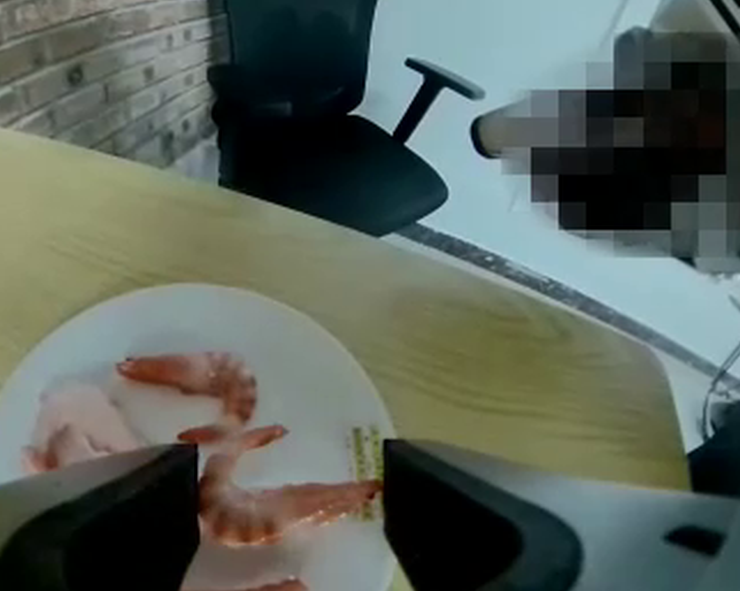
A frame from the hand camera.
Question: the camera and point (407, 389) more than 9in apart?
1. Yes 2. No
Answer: 2

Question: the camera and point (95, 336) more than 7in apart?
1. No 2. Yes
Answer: 1

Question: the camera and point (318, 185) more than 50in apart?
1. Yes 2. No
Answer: 2

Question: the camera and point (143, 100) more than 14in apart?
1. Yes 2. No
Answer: 1

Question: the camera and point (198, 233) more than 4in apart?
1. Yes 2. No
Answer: 1

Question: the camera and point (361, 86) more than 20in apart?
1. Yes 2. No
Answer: 1

